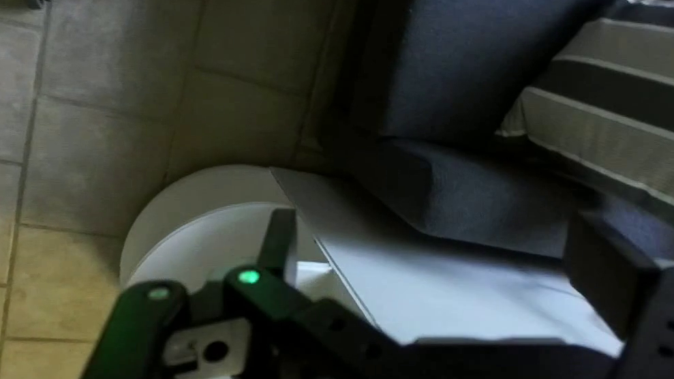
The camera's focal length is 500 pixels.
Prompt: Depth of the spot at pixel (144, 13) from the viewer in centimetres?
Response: 109.1

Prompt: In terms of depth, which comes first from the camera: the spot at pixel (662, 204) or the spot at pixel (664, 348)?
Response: spot at pixel (664, 348)

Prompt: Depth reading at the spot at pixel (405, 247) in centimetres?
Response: 93.3

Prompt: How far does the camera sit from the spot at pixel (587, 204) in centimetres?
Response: 84.3

